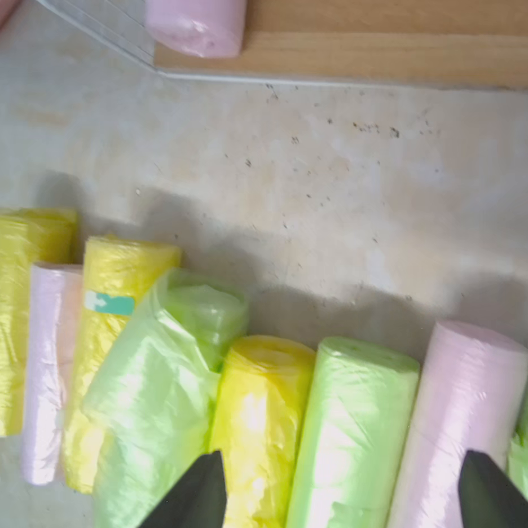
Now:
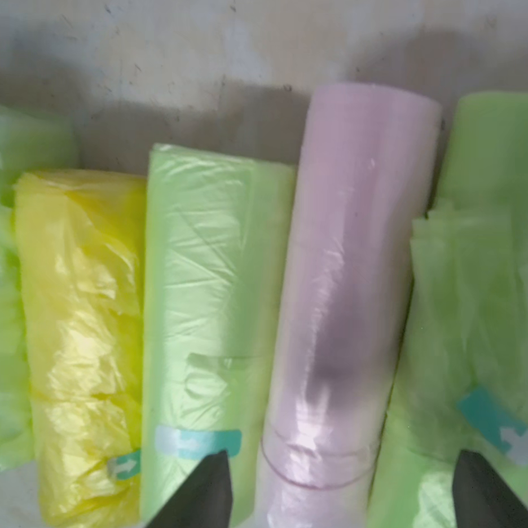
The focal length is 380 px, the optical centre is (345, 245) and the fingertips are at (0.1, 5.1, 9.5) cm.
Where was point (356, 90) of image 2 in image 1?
[473, 344]
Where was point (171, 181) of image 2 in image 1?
[337, 377]
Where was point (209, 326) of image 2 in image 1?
[349, 483]
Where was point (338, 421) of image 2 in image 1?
out of view
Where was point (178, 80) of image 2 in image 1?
[328, 279]
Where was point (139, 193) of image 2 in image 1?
[305, 374]
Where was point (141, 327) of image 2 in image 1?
[293, 470]
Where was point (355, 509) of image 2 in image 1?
out of view
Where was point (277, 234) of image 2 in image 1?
[403, 418]
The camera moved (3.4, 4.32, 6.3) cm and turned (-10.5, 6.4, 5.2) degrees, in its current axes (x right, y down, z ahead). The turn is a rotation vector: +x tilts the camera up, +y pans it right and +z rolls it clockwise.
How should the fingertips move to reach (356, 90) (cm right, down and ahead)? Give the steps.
In image 1: (473, 344)
Lens distortion: small, but non-square pixels can throw off triangulation
Depth ≈ 10.5 cm
Right of the camera ≈ 0.3 cm
Down from the camera ≈ -4.0 cm
From the fingertips = (right, down, depth) - fingertips = (0.3, -4.0, 10.5) - (0.1, 5.1, 9.5) = (0.2, -9.1, 1.0) cm
Would the fingertips close on that exact spot? no
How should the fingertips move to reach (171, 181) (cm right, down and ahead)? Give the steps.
In image 1: (337, 377)
Lens distortion: small
Without the rotation = (337, 377) rotated by (10.5, -6.4, -5.2) degrees = (304, 306)
Parallax in x = 304 - 171 = 133 px
Pixels from centre = 304 - 345 = -41 px
Depth = (focal length * move right - pixels from centre * move ahead) / parallax = (380 * 3.4 - (-41) * 6.3) / 133 = (1292 - (-258.3)) / 133 = 1550.3 / 133 = 11.7 cm
Right of the camera = (x - centre x) * depth / focal length = (171 - 345) * 11.7 / 380 = -5.4 cm
Down from the camera = (y - centre y) * depth / focal length = (181 - 245) * 11.7 / 380 = -2.0 cm
From the fingertips = (right, down, depth) - fingertips = (-5.4, -2.0, 11.7) - (0.1, 5.1, 9.5) = (-5.5, -7.1, 2.2) cm
Would the fingertips close on that exact spot? no
